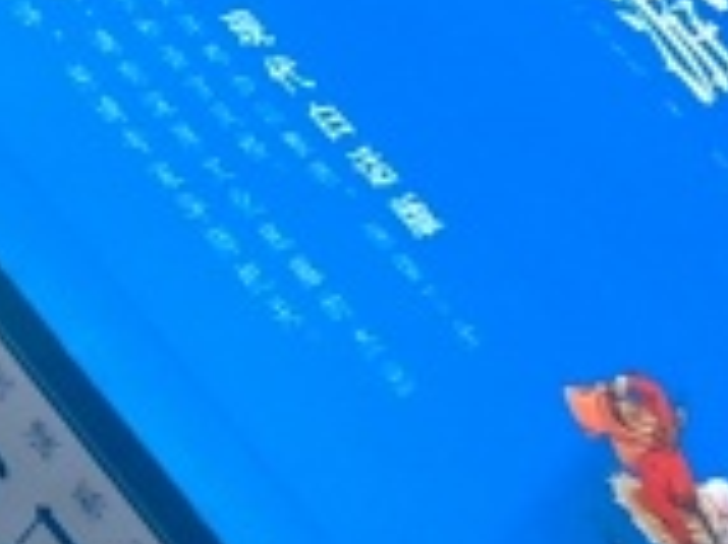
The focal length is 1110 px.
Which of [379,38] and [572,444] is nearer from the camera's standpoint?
[572,444]

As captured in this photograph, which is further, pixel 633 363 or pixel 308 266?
pixel 633 363

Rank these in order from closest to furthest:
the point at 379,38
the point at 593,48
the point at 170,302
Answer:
1. the point at 170,302
2. the point at 379,38
3. the point at 593,48

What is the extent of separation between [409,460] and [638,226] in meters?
0.06

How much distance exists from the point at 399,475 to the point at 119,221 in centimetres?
2.8

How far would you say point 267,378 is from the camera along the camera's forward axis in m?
0.09

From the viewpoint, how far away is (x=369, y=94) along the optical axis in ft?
0.40

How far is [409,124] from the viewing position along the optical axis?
12.3 cm

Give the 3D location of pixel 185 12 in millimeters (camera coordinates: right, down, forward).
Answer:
(-18, -26, 112)

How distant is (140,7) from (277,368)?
4.2 centimetres

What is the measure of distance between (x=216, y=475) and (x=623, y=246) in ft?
0.23

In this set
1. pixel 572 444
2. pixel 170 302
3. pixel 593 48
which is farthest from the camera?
pixel 593 48

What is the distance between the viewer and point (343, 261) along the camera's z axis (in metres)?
0.10

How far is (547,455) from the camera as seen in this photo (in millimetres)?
102

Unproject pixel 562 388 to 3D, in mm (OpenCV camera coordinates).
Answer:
(19, 11, 109)

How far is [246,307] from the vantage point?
91 mm

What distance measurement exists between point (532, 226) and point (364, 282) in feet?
0.10

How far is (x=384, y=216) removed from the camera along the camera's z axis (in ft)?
0.36

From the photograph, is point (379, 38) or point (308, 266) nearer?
point (308, 266)

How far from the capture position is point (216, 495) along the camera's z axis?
7.6cm

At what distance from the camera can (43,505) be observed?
81 mm

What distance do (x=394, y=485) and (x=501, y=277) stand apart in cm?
4.0

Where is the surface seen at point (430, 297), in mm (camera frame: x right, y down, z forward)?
(6, 3, 106)
